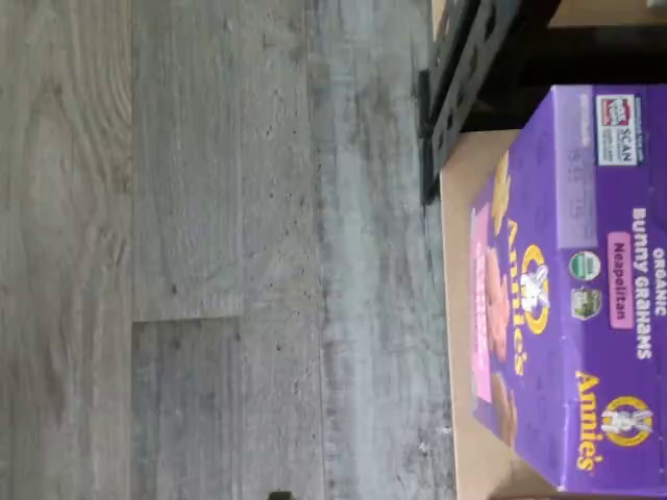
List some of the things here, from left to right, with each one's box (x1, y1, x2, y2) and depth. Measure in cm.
black metal shelf: [417, 0, 667, 203], 26.4 cm
purple cracker box: [470, 85, 667, 496], 21.3 cm

